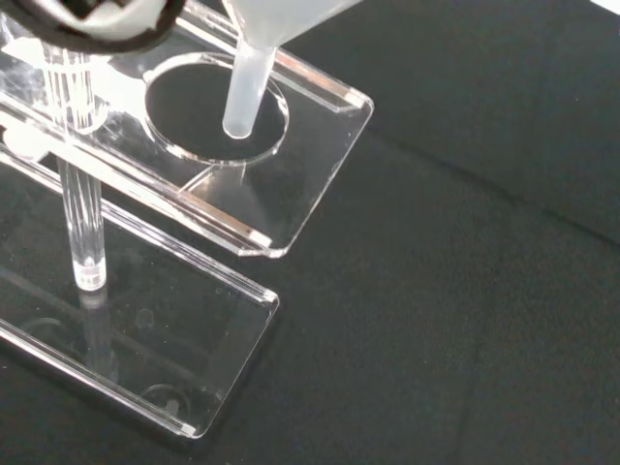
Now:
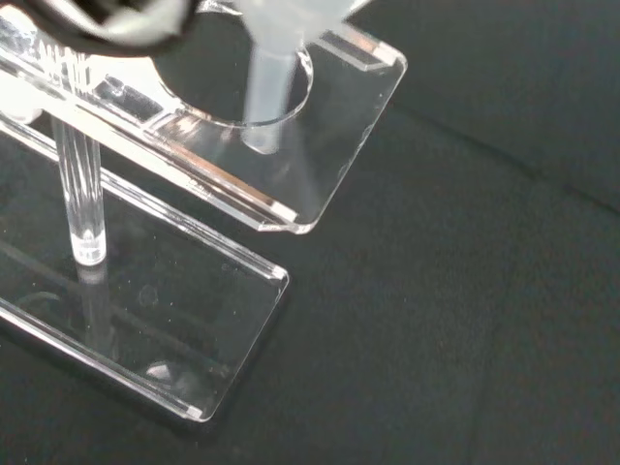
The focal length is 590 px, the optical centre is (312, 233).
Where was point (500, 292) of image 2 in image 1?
[482, 311]
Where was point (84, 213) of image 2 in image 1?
[86, 242]
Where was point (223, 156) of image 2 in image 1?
[207, 191]
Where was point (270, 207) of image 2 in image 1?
[249, 235]
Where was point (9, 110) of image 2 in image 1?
[19, 151]
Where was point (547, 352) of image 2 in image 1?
[528, 369]
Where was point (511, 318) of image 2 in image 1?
[493, 336]
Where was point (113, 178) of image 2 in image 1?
[114, 209]
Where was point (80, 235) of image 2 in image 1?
[82, 263]
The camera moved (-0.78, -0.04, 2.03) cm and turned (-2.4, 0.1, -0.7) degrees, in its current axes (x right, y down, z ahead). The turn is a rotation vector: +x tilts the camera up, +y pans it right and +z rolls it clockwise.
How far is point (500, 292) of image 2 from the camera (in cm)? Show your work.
Match in image 1: (482, 311)
Lens distortion: small
Without the rotation = (482, 311) rotated by (2.4, -0.1, 0.7) degrees = (479, 288)
Disparity in x = 479 − 500 = -21 px
Pixels from centre = 479 − 312 = 167 px
Depth = (focal length × move right − pixels from centre × move ahead) / disparity = (590 × (-0.78) − 167 × 2.03) / (-21) = (-460.2 − 339.01) / (-21) = -799.21 / (-21) = 38.1 cm
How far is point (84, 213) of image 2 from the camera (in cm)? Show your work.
Match in image 1: (86, 242)
Lens distortion: small
Without the rotation = (86, 242) rotated by (2.4, -0.1, 0.7) degrees = (85, 215)
Disparity in y = 215 − 213 = 2 px, too small to triangulate
Depth by eye ≈ 27.2 cm
